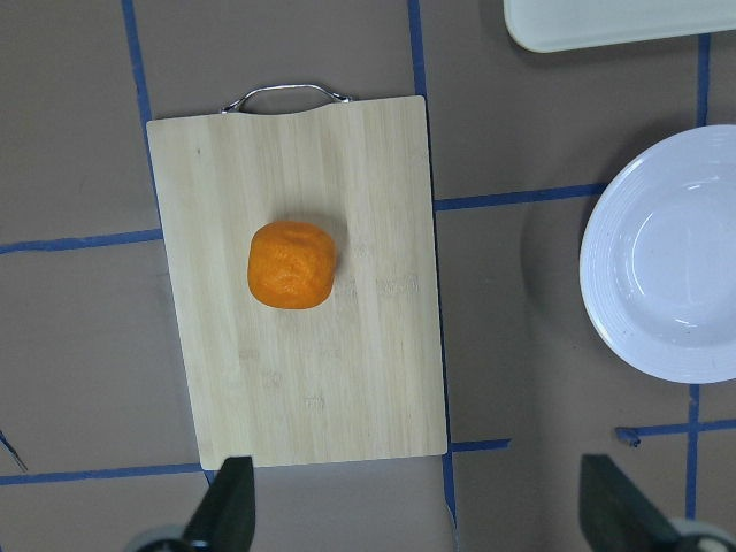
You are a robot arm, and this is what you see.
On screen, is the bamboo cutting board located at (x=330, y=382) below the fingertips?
No.
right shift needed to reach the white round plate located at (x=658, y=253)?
Yes.
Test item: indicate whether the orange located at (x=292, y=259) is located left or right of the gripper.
left
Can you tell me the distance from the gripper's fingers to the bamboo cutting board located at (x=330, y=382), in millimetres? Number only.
345
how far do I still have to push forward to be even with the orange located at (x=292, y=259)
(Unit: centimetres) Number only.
26.2
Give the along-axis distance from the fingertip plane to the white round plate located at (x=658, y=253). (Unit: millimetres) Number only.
317
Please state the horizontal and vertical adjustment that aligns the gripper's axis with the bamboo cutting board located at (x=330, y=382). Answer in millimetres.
51 to the left and 76 down
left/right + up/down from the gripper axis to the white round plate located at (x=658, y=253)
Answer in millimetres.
243 to the right and 46 up
